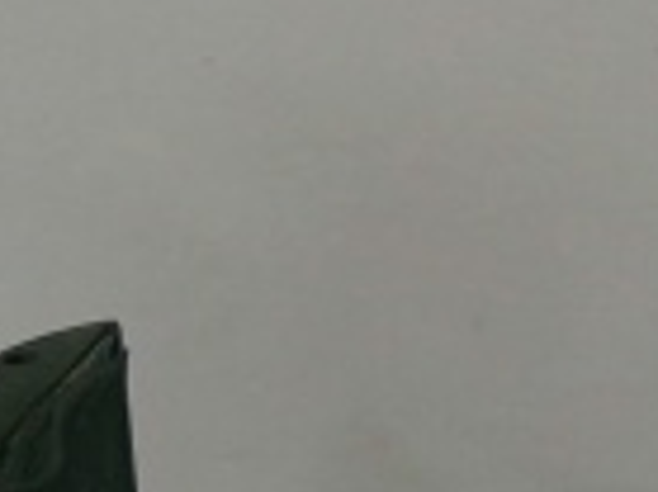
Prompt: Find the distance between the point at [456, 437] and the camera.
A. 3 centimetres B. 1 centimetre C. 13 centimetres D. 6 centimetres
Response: C

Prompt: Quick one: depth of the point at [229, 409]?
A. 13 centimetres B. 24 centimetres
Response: A

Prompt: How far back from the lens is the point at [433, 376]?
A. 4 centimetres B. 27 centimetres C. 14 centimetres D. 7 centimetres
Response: C

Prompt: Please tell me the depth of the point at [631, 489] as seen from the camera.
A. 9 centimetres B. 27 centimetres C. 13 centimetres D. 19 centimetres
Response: C

